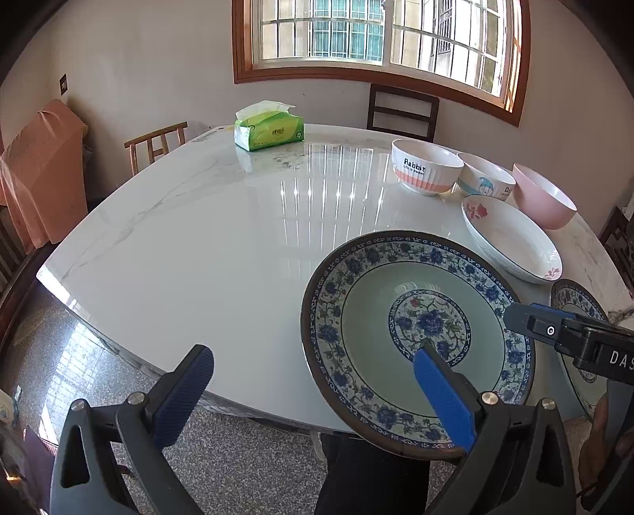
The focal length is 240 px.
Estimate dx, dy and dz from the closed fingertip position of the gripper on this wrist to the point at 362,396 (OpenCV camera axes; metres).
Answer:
(0.030, 0.039, 0.001)

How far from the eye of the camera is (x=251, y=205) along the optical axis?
296 millimetres

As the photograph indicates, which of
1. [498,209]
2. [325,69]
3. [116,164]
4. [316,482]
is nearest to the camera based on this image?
[498,209]

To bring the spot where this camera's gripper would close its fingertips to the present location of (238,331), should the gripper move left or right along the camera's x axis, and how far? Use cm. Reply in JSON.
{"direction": "left", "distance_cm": 5.6}

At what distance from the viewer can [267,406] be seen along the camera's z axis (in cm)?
13.8

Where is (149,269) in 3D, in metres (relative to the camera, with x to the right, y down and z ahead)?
(-0.175, -0.005, 0.219)

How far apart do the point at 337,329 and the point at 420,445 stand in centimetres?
9.7

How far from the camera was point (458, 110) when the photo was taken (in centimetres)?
84.5

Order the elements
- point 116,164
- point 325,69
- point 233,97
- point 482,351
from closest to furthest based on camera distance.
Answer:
point 482,351 → point 325,69 → point 233,97 → point 116,164

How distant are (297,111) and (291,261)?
3.780ft

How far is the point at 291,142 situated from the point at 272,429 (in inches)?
33.41

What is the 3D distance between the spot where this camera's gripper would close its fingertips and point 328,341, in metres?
0.03

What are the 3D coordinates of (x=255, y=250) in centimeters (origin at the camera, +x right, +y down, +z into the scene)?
(-5.7, -2.3, 23.7)

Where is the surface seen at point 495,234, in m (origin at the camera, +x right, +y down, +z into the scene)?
(0.260, -0.057, 0.272)

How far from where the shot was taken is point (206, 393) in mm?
143

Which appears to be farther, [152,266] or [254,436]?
[254,436]

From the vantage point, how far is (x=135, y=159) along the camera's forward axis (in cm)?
102.6

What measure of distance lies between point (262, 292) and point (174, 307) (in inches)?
3.17

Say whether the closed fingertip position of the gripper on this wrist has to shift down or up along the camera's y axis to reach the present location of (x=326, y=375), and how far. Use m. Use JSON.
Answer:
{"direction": "down", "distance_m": 0.025}

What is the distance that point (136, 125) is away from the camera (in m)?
1.11

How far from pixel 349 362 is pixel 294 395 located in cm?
4.3

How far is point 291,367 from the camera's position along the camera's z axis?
157 mm

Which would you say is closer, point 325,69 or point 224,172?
point 224,172

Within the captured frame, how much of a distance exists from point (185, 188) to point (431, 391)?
40.9 cm

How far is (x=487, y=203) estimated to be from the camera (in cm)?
28.8

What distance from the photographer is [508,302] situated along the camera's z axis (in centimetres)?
16.9

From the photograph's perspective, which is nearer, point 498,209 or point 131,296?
point 131,296
